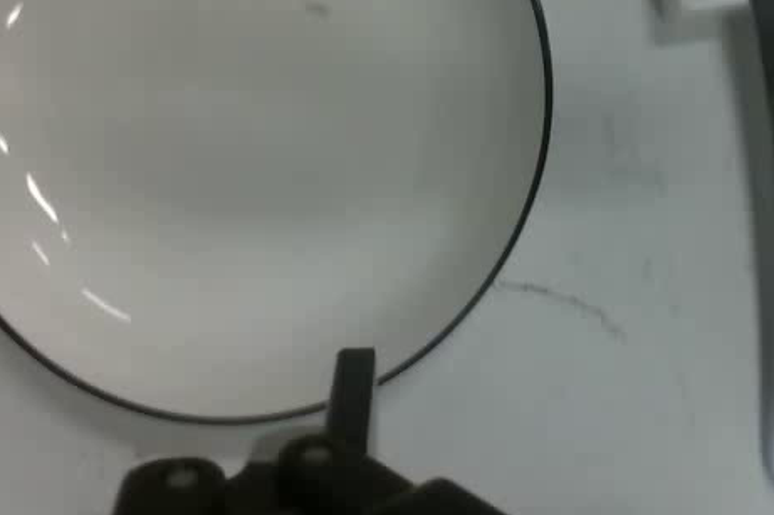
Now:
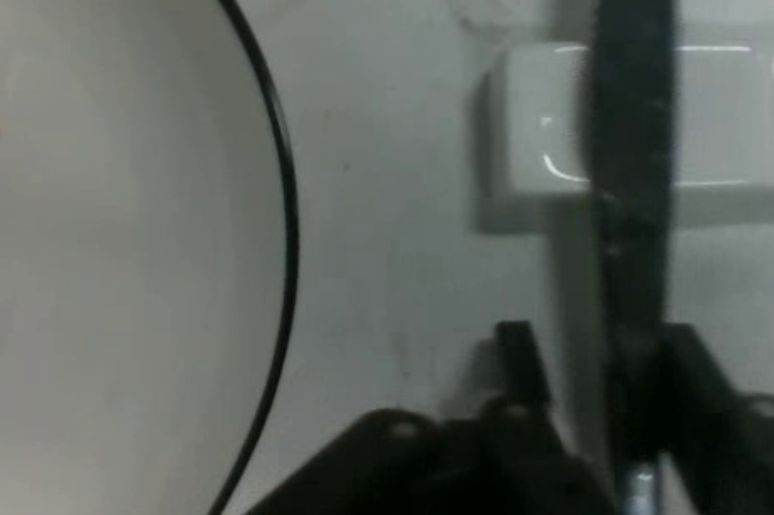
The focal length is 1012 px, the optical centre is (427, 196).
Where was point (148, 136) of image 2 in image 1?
[426, 3]
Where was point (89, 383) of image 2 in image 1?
[409, 170]
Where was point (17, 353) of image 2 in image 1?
[360, 155]
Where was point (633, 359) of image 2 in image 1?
out of view
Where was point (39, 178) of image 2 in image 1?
[358, 40]
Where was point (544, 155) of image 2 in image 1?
out of view
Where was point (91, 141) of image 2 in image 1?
[389, 11]
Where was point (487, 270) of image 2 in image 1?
[665, 69]
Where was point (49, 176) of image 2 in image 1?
[365, 38]
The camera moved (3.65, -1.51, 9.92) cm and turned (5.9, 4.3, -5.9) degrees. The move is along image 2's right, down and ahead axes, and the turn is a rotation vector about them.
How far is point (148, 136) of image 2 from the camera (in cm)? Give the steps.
In image 1: (426, 3)
Lens distortion: small
Without the rotation = (426, 3) rotated by (-5.9, -4.3, 5.9) degrees = (365, 106)
Parallax in x = 365 − 148 = 217 px
Pixels from centre = 365 − 427 = -62 px
Depth = (focal length × move right − pixels from centre × move ahead) / parallax = (1012 × 3.65 − (-62) × 9.92) / 217 = (3693.8 − (-615.04)) / 217 = 4308.84 / 217 = 19.9 cm
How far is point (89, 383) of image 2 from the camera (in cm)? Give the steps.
In image 1: (409, 170)
Lens distortion: small
Without the rotation = (409, 170) rotated by (-5.9, -4.3, 5.9) degrees = (330, 269)
Parallax in x = 330 − 89 = 241 px
Pixels from centre = 330 − 427 = -97 px
Depth = (focal length × move right − pixels from centre × move ahead) / parallax = (1012 × 3.65 − (-97) × 9.92) / 241 = (3693.8 − (-962.24)) / 241 = 4656.04 / 241 = 19.3 cm
